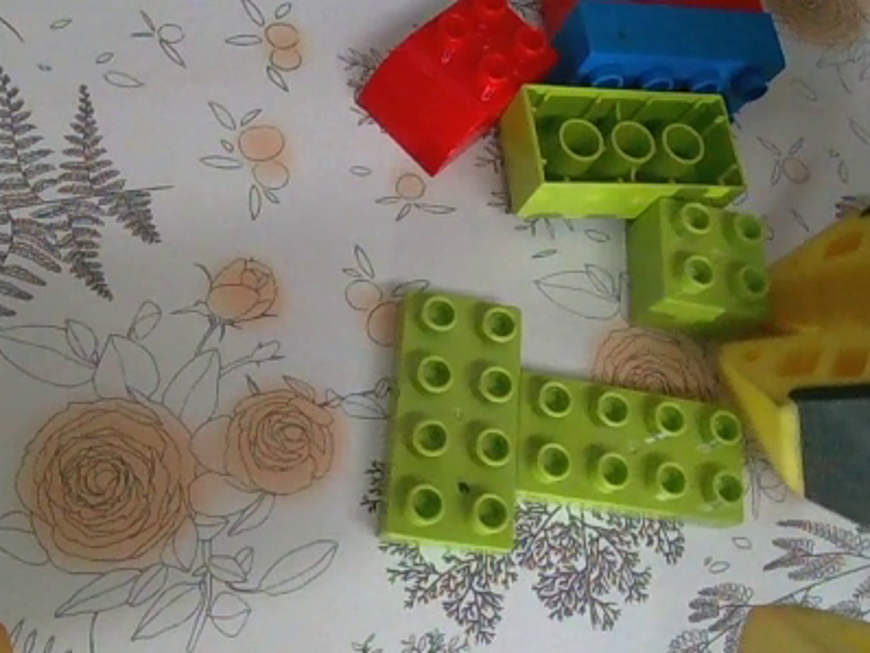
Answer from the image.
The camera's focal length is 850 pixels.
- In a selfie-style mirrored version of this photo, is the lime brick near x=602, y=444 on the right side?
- no
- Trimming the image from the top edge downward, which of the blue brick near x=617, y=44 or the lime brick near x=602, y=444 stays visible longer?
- the lime brick
